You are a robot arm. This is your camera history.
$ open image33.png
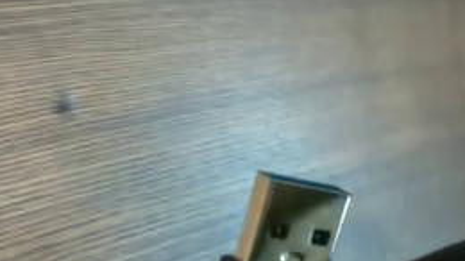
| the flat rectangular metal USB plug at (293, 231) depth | 0.075 metres |
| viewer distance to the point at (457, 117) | 0.428 metres |
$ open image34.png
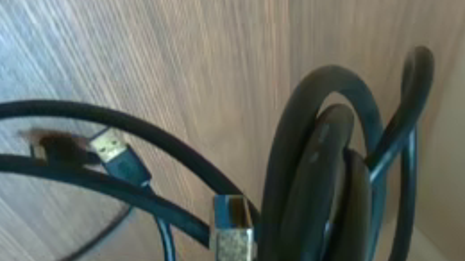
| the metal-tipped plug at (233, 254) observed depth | 0.073 metres |
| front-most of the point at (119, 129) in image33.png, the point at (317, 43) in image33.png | the point at (119, 129) in image33.png |
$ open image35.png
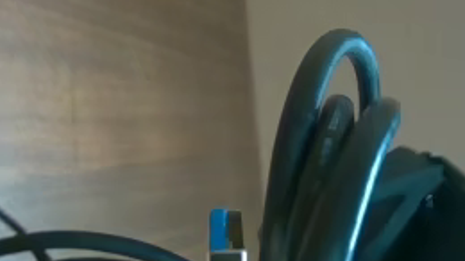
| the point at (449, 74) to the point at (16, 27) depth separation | 0.372 metres |
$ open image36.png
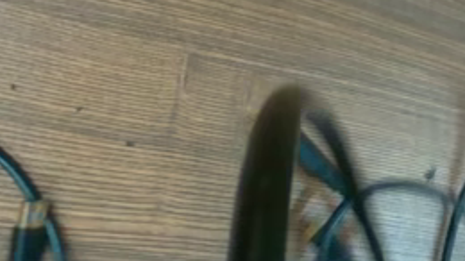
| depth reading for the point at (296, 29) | 0.324 metres |
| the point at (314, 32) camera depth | 0.328 metres |
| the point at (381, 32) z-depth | 0.347 metres |
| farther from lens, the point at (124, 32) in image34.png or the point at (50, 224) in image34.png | the point at (50, 224) in image34.png |
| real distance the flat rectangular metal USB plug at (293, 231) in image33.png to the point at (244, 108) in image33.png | 0.239 metres |
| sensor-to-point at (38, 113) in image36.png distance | 0.270 metres |
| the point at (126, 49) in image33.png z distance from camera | 0.277 metres |
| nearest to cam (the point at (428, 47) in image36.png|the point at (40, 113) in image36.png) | the point at (40, 113) in image36.png |
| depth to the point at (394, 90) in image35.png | 0.889 metres |
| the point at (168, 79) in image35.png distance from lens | 0.712 metres |
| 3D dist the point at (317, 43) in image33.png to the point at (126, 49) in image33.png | 0.127 metres |
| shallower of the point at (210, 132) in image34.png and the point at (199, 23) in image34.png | the point at (199, 23) in image34.png |
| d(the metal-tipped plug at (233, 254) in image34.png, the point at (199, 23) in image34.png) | 0.317 metres |
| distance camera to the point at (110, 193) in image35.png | 0.582 metres |
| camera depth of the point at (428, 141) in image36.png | 0.361 metres |
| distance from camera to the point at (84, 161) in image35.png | 0.548 metres |
